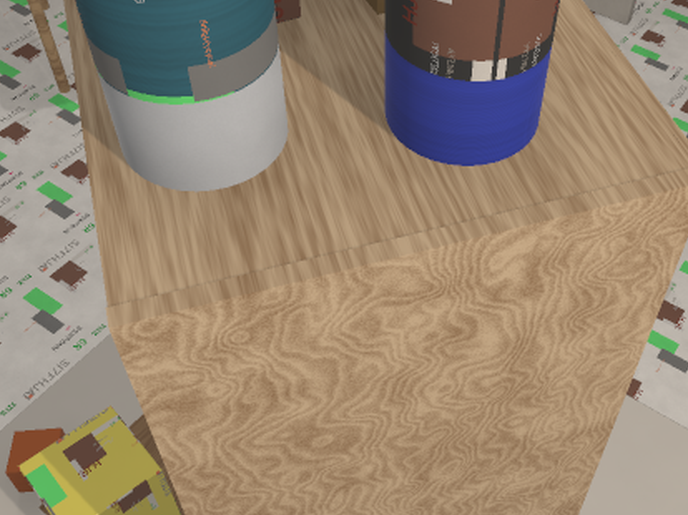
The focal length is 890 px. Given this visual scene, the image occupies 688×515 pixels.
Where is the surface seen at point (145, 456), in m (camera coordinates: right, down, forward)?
(-0.144, 0.146, 0.688)

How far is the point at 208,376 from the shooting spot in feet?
1.043

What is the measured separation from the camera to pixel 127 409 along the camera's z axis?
0.932 m

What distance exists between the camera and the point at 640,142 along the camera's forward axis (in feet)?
1.076

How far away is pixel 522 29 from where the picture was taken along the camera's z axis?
0.278m

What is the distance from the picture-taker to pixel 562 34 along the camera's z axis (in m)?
0.371

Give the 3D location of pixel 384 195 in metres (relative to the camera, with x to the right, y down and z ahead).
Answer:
(0.015, -0.022, 0.315)

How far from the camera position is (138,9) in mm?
261

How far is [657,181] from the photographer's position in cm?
31.4

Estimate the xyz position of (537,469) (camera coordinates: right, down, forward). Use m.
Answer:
(0.104, 0.113, 0.471)

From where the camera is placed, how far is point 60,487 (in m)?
0.676

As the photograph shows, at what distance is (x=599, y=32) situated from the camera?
0.371 meters
